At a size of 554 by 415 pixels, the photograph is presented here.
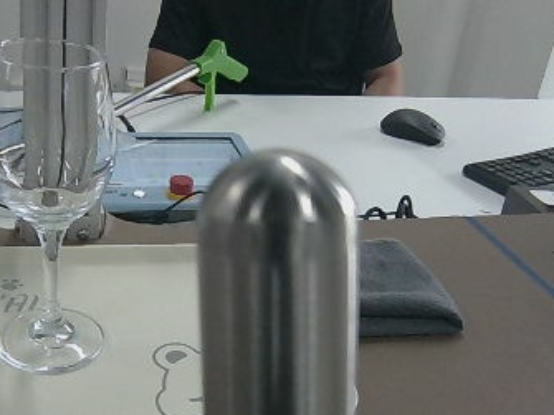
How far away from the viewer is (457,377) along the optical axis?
537mm

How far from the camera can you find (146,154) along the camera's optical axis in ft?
3.374

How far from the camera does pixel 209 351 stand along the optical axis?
0.298ft

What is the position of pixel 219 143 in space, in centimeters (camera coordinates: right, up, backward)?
(-8.3, 9.2, -110.1)

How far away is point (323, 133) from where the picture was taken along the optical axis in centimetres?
128.1

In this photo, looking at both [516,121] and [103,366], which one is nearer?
[103,366]

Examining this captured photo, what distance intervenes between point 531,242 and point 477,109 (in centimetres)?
80.1

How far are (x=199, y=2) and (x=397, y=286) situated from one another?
1052 mm

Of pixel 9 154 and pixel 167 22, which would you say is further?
pixel 167 22

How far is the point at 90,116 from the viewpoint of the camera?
41.4 centimetres

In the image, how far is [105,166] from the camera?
43.5 cm

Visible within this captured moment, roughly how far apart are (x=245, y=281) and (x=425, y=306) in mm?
509

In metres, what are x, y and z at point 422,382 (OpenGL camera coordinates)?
(0.099, -0.120, -0.527)

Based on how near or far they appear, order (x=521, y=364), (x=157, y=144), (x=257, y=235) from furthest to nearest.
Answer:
(x=157, y=144), (x=521, y=364), (x=257, y=235)

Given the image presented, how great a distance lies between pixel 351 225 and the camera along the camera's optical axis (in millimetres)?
89

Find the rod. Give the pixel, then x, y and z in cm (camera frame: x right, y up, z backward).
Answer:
[277,387], at (0.0, -2.0, -8.6)

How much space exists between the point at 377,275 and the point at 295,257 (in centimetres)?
54.1

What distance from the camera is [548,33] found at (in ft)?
7.503
